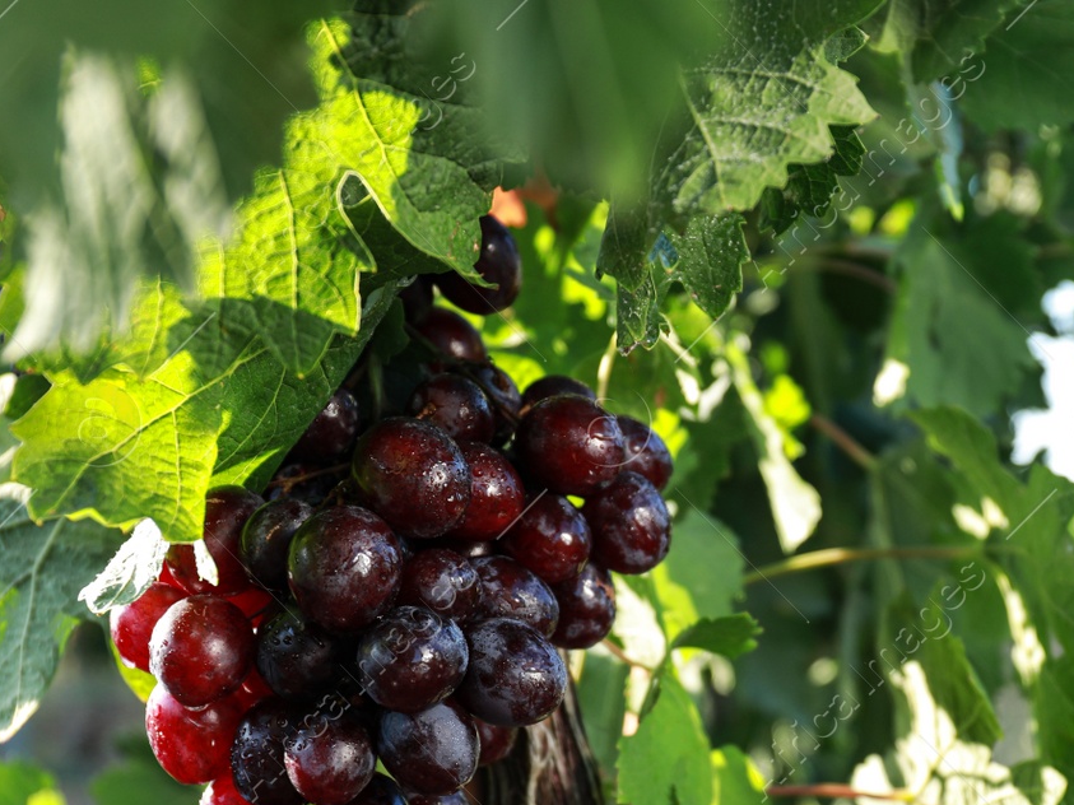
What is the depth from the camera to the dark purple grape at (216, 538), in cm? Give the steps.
Opposite edges: (223, 487), (223, 596)
True size across the line of sight ≈ 2.3 cm
Size in pixels = 596 - 487 = 109 px
Focal length ≈ 2560 px
Distance from the camera = focal length × true size / size in pixels = 2560 × 2.3 / 109 = 54.0 cm
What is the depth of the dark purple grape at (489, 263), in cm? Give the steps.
Opposite edges: (508, 229), (451, 302)
True size across the line of sight ≈ 2.1 cm
Size in pixels = √((508 - 451)² + (302 - 229)²) = 93 px
Distance from the camera = focal length × true size / size in pixels = 2560 × 2.1 / 93 = 57.8 cm
